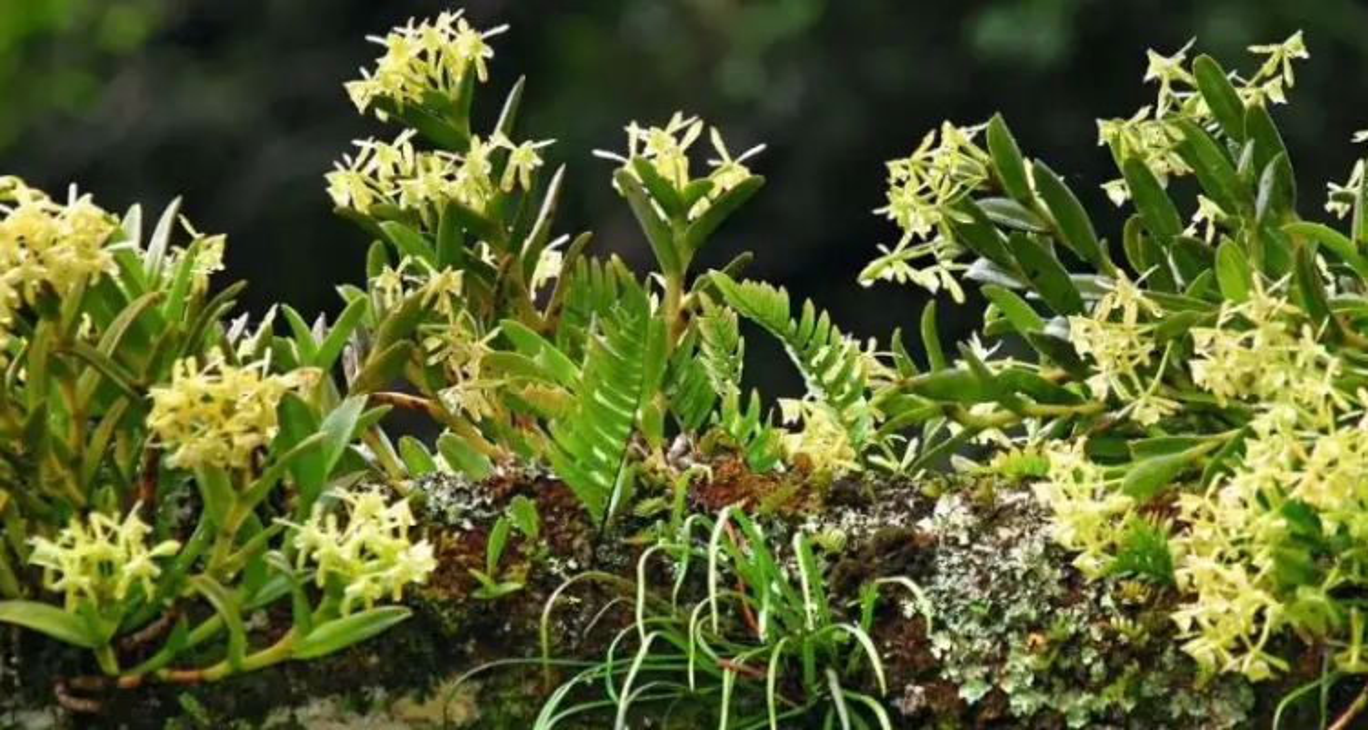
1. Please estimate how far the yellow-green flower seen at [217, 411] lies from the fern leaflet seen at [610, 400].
0.19m
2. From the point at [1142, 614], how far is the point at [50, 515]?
0.44m
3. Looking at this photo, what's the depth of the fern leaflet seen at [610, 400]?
1.26m
